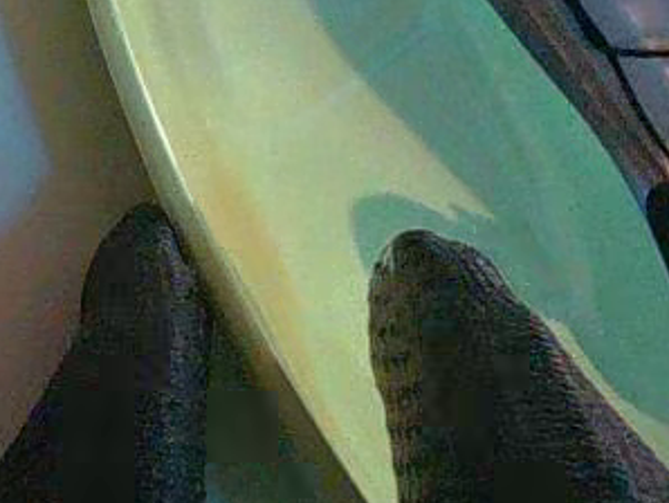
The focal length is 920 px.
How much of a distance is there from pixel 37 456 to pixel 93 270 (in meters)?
0.028

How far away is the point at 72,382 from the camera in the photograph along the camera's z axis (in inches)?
2.83

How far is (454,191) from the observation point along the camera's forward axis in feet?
0.697

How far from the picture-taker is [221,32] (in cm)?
15.0

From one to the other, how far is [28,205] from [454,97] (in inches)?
6.27

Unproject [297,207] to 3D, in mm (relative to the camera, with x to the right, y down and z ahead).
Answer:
(-6, -7, 147)

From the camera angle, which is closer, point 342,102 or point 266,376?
point 266,376

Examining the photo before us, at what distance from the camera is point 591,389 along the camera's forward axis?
0.259ft

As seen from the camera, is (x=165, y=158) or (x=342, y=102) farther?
(x=342, y=102)

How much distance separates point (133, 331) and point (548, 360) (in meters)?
0.035

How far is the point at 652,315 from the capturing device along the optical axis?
0.864 feet

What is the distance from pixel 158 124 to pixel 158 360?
3.3cm

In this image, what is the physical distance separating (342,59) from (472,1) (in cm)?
9.4

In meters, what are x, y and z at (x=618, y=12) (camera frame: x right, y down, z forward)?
(0.194, -0.167, 0.655)

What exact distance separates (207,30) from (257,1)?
2.5 cm

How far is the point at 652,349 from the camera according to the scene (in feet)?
0.832

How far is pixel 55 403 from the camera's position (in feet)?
0.230

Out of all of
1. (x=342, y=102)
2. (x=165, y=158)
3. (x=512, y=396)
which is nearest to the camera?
(x=512, y=396)

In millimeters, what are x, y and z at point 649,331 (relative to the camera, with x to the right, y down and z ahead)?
(83, 21, 258)

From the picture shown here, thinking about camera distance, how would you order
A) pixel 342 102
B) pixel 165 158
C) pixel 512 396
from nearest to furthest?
pixel 512 396
pixel 165 158
pixel 342 102

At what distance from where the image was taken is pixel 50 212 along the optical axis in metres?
0.103

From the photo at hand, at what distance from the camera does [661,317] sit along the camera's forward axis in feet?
0.850
